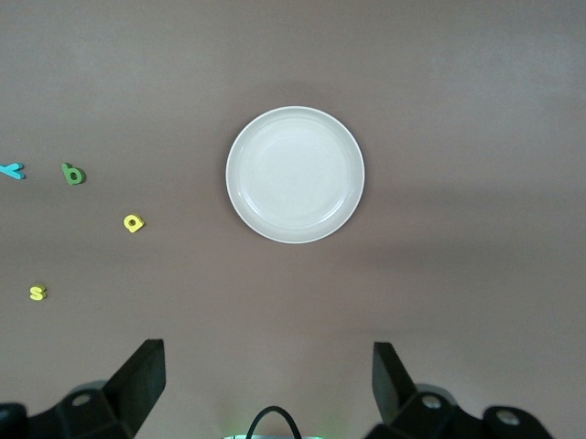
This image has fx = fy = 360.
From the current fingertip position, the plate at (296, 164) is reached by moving 1.6cm right, 10.1cm up and 37.1cm forward.
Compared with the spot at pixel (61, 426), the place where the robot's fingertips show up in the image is higher.
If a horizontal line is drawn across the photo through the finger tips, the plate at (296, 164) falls above it.
